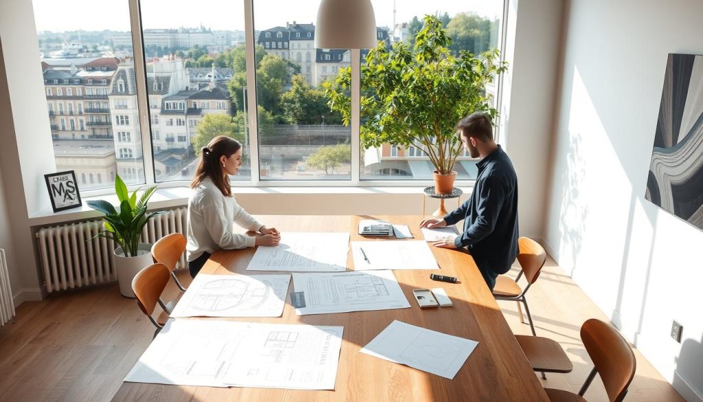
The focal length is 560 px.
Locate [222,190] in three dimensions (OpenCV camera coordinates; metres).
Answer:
(-0.74, -0.06, 3.20)

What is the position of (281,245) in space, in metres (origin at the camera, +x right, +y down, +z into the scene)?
(-0.39, 0.25, 3.07)

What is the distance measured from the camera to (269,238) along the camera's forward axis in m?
3.05

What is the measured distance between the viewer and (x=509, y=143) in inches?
201

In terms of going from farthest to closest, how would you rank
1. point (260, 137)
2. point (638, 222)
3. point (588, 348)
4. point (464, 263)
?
point (260, 137) → point (638, 222) → point (464, 263) → point (588, 348)

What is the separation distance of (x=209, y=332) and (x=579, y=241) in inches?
136

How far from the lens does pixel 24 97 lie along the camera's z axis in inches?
163

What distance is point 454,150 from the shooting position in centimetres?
513

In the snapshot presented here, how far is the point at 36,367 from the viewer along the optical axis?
350 centimetres

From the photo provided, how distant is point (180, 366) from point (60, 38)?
3.69 m

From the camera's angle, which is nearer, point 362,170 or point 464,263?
point 464,263

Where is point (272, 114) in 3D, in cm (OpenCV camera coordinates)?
(-74, -81, 521)

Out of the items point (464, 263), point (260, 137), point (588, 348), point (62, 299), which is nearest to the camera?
point (588, 348)

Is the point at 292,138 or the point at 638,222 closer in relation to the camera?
the point at 638,222

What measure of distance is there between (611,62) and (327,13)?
7.98 ft

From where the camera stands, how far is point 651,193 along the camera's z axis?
11.3ft

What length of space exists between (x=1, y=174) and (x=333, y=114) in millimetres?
2749

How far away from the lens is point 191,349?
201cm

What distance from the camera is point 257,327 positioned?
216cm

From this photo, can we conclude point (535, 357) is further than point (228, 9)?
No

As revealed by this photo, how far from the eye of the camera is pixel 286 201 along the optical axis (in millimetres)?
5145

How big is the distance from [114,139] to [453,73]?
117 inches

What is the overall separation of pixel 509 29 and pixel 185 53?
115 inches
